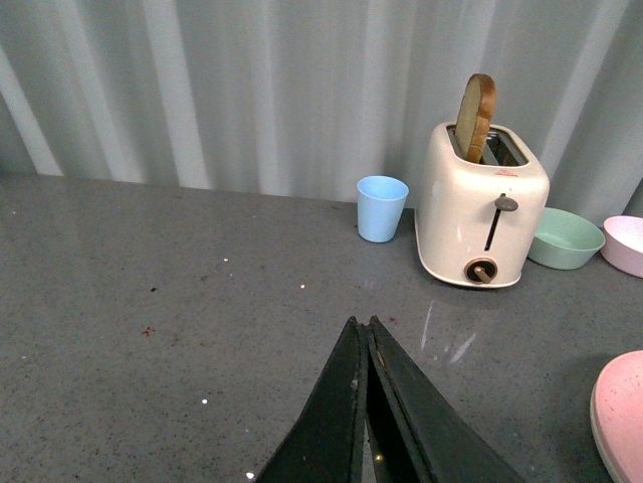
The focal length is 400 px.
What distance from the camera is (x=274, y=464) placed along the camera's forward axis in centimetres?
5.7

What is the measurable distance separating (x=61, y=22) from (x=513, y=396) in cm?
78.4

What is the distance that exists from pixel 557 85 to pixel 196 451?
0.672 metres

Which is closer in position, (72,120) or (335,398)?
(335,398)

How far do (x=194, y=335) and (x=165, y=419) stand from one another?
105mm

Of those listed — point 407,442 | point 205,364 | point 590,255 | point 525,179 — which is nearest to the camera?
point 407,442

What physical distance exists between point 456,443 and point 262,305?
1.495 feet

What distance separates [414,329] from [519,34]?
0.454 metres

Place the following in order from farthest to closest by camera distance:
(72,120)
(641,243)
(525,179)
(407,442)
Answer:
(72,120) → (641,243) → (525,179) → (407,442)

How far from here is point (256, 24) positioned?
573 mm

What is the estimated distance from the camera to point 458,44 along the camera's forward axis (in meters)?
0.573

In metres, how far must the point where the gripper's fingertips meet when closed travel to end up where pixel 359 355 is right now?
0.020

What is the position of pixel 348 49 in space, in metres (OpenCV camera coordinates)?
(0.040, -0.291, 0.590)

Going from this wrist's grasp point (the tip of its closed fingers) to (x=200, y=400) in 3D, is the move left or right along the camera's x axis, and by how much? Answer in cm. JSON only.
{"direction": "left", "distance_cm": 12.6}

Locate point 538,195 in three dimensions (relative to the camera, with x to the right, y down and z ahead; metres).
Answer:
(0.252, -0.060, 0.463)

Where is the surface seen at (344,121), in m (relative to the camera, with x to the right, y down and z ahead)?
(0.037, -0.205, 0.655)

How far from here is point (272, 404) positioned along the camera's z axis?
38.8 centimetres

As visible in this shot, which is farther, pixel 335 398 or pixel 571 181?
pixel 571 181

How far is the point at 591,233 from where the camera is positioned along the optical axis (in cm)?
63.4

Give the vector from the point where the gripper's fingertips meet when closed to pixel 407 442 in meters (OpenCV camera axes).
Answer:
(0.005, 0.009, -0.039)

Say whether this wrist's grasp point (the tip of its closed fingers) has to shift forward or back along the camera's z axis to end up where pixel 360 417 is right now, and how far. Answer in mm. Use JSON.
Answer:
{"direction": "back", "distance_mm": 35}

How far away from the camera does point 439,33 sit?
0.577 meters

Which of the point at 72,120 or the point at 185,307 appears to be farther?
the point at 72,120

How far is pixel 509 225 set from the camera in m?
0.479

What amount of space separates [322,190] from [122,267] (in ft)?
1.184

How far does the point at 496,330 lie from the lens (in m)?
0.484

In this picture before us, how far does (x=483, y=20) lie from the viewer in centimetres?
54.6
